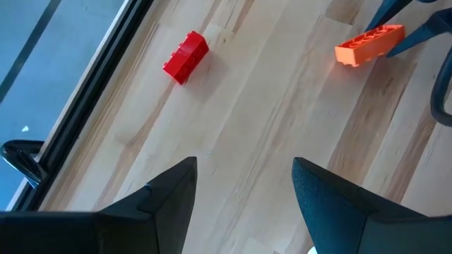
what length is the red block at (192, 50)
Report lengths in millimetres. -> I make the red block at (192, 50) about 62 millimetres.
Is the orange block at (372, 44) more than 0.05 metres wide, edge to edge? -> Nope
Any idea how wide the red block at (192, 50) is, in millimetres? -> Best guess: 32 millimetres.
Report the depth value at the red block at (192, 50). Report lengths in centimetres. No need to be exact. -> It's about 28 centimetres away.
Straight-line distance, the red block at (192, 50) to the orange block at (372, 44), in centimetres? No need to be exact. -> Somewhere around 21 centimetres.
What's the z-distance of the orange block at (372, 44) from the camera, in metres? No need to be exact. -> Roughly 0.25 metres.
